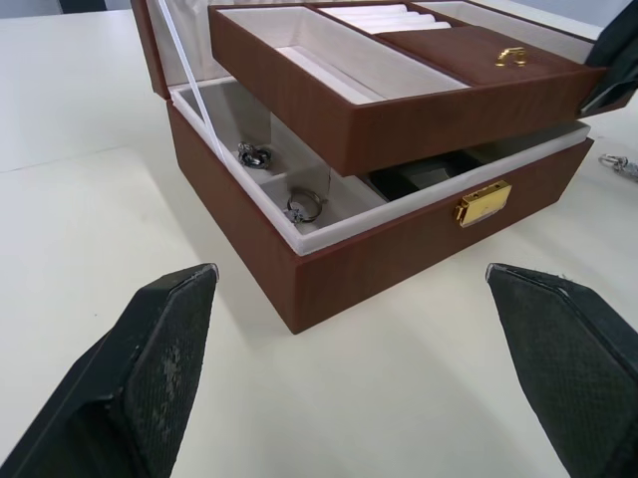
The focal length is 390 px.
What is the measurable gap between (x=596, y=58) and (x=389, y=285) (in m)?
0.160

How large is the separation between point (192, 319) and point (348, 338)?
12.2cm

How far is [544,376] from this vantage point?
0.252ft

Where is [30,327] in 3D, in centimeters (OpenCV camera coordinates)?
(-14.0, 4.3, 18.9)

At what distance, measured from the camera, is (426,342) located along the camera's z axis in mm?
194

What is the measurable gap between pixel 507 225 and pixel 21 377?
28.0cm

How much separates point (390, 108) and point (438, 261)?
0.118m

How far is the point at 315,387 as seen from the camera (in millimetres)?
174

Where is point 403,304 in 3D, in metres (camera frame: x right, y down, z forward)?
(0.045, 0.035, 0.211)

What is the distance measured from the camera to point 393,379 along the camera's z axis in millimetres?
179

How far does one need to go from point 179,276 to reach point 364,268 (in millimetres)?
114

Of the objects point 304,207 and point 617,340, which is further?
point 304,207

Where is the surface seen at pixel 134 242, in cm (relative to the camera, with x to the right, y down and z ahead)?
(-11.1, 0.2, 23.5)

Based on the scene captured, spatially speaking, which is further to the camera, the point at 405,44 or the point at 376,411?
the point at 405,44

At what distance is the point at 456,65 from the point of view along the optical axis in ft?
0.609

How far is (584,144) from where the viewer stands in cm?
25.0

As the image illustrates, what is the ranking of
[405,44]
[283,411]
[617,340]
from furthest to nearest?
[405,44] > [283,411] > [617,340]

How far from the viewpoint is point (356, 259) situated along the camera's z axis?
6.98 inches

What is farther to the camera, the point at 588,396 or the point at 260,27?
the point at 260,27

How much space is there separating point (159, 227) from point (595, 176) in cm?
33.6

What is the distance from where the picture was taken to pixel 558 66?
0.200 m

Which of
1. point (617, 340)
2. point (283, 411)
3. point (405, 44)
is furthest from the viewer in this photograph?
point (405, 44)

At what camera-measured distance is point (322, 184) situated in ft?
0.820
